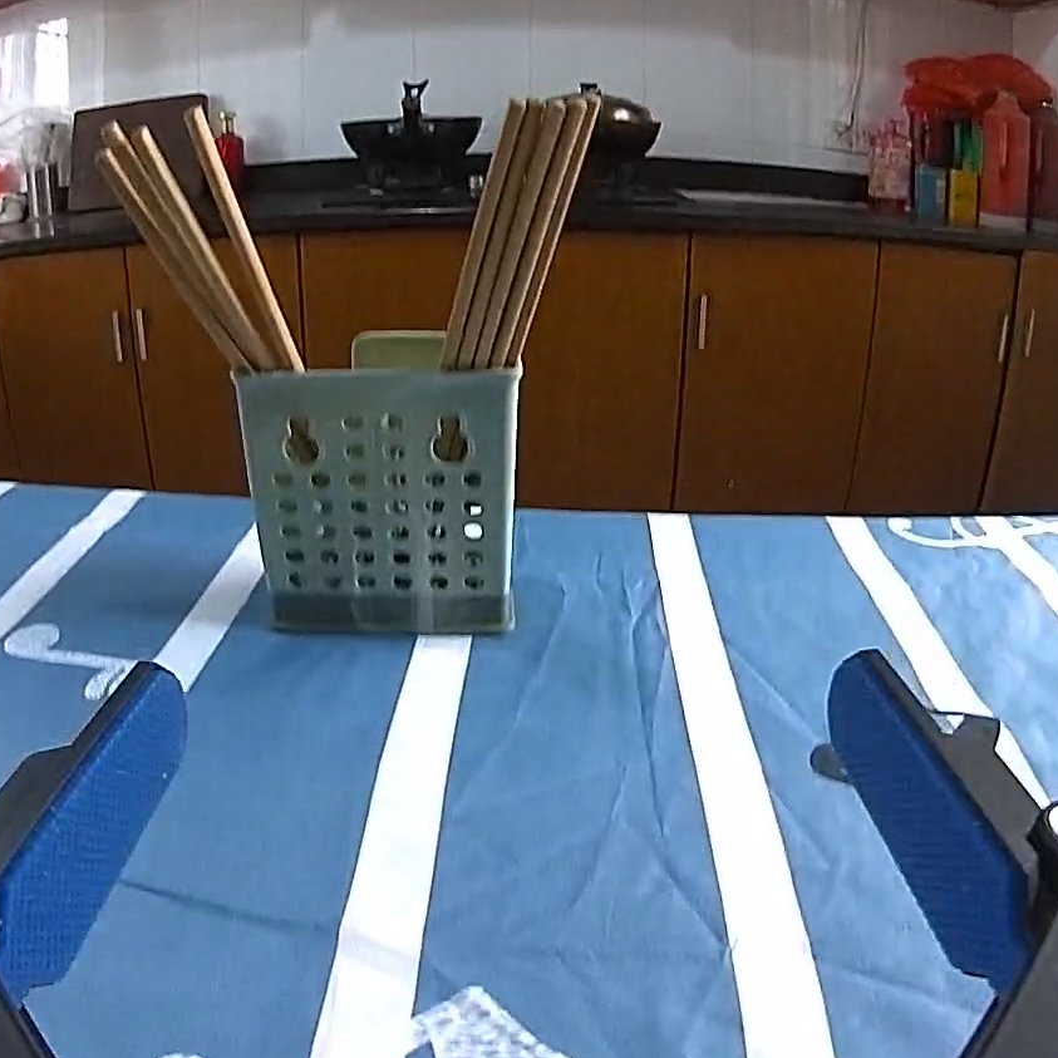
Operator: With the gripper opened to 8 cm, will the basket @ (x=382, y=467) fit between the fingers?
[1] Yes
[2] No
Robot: [2]
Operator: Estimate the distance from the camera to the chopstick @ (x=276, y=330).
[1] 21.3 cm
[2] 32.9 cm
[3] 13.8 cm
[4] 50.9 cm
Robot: [2]
